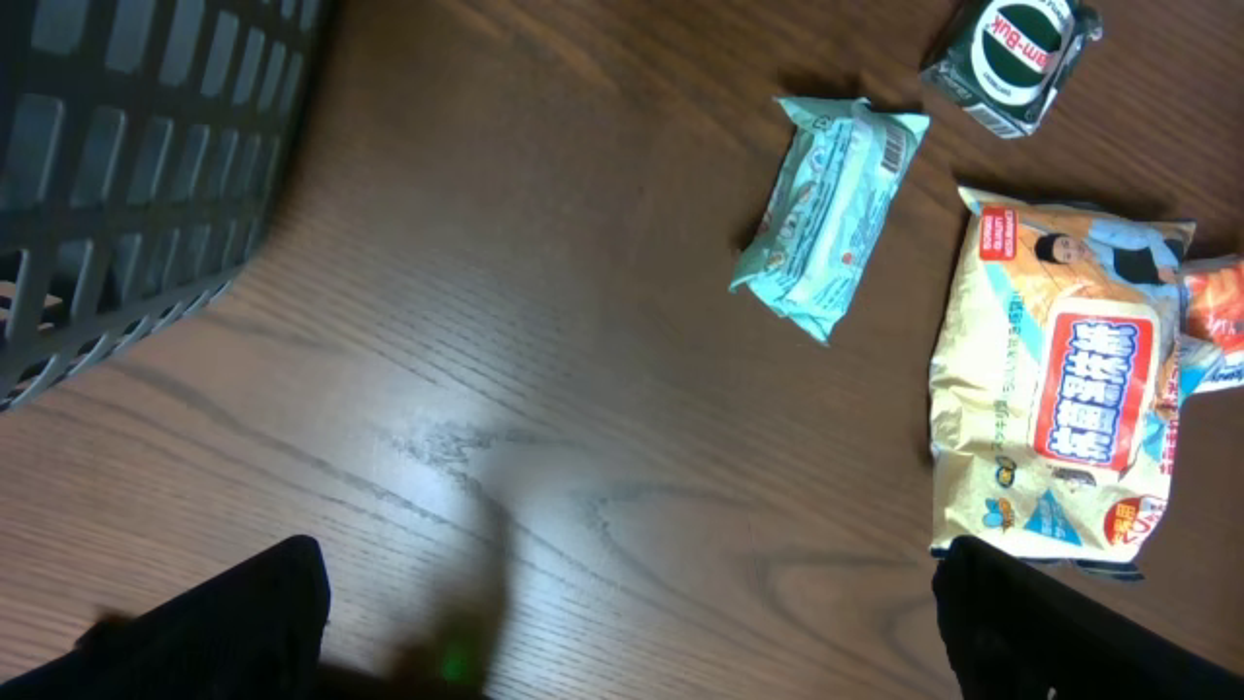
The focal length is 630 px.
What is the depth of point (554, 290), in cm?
34.2
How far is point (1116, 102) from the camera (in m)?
0.343
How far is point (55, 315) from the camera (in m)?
0.168
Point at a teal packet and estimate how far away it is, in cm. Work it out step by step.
Pixel: (852, 148)
Edge pixels: (768, 305), (859, 99)
Size in the image = √((859 - 768)² + (305 - 99)²) = 225 px
True size ≈ 11.0 cm
Distance = focal length × true size / size in the image = 630 × 11.0 / 225 = 30.8 cm
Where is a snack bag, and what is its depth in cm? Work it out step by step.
Pixel: (1056, 362)
Edge pixels: (1037, 557), (1073, 209)
Size in the image = √((1073 - 1037)² + (557 - 209)²) = 350 px
True size ≈ 18.5 cm
Distance = focal length × true size / size in the image = 630 × 18.5 / 350 = 33.3 cm
